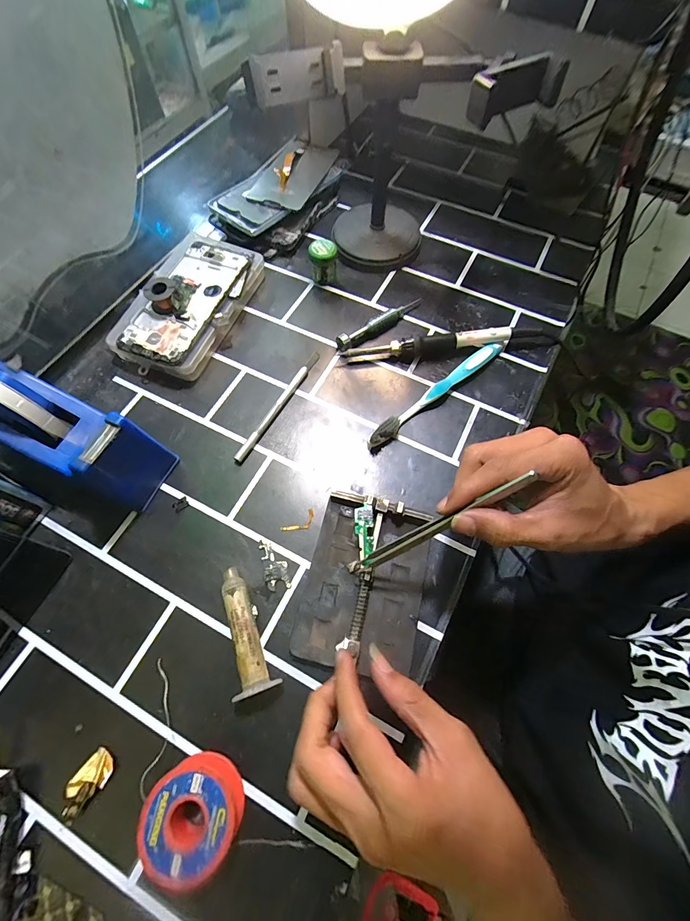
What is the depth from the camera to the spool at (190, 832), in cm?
22.6
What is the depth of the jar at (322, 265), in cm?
41.8
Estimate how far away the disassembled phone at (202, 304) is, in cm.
38.5
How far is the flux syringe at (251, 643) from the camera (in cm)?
27.2
